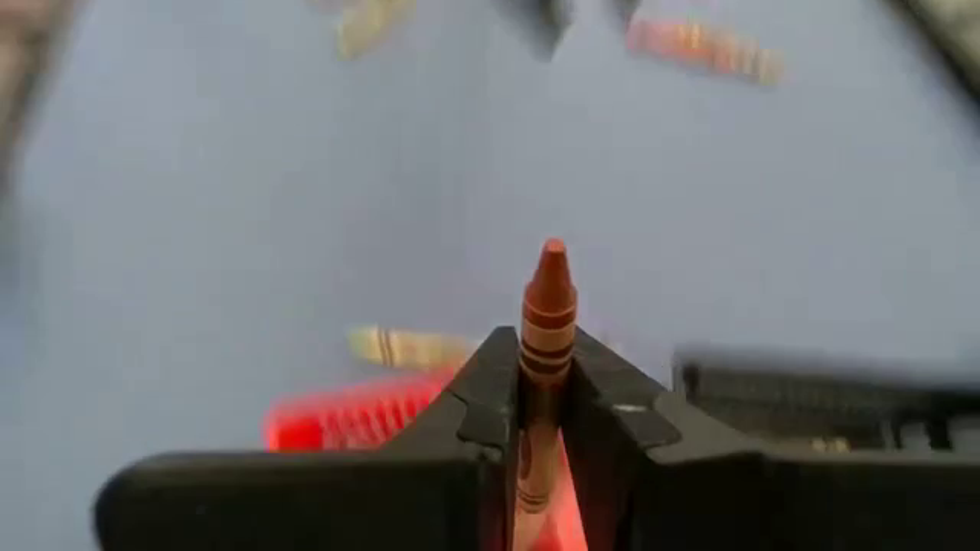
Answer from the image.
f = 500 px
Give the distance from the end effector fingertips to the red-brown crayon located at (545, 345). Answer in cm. 2.6
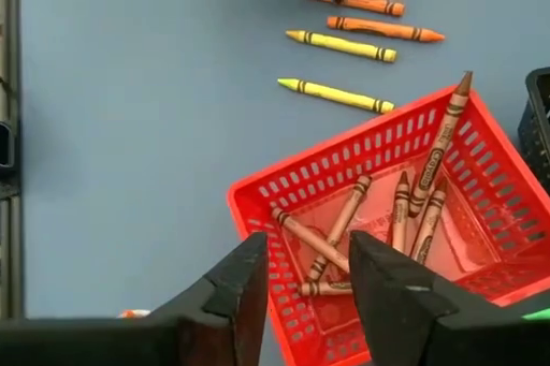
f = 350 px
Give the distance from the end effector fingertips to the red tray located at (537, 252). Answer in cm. 14.8
